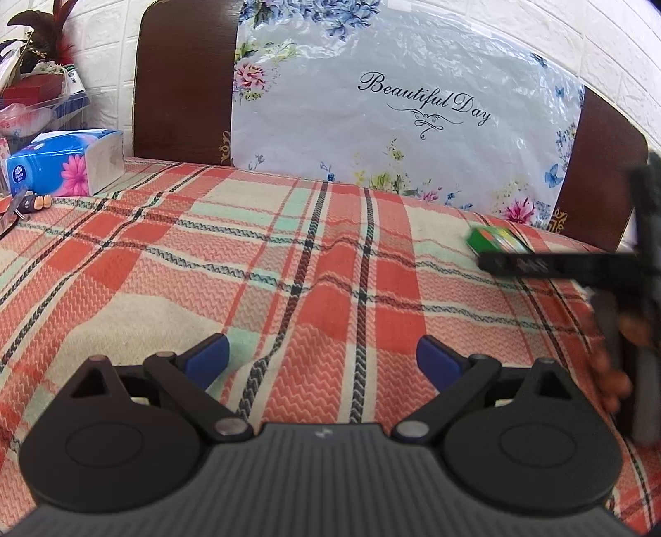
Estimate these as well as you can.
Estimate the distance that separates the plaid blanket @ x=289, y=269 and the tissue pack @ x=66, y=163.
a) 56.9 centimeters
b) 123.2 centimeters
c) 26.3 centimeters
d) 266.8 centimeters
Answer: c
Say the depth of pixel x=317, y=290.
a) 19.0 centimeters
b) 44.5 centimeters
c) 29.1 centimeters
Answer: a
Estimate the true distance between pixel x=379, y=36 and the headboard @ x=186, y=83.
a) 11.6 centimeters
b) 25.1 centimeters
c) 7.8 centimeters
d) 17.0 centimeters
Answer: b
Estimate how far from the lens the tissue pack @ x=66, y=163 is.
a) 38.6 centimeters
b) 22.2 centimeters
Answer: b
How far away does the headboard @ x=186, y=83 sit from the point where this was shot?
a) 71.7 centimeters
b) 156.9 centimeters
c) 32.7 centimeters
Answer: c
